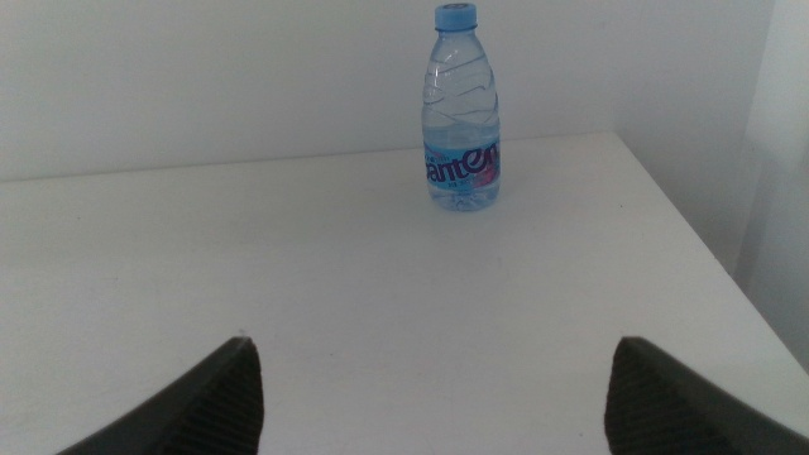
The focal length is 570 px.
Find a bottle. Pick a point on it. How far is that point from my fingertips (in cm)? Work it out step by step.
Where the fingertips would meet: at (436, 378), depth ~ 11.9 cm
Bottle: at (459, 111), depth ~ 45.0 cm
Ahead = object depth - fingertip depth = 45.0 - 11.9 = 33.1 cm
Right of the fingertips ~ 3.7 cm
Down from the fingertips ~ -12.2 cm
Distance = sqrt(ahead**2 + right**2 + down**2) = sqrt(33.1**2 + 3.7**2 + (-12.2)**2) = 35.5 cm
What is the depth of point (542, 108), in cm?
60.9
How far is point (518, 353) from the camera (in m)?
0.344
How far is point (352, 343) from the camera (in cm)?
36.7
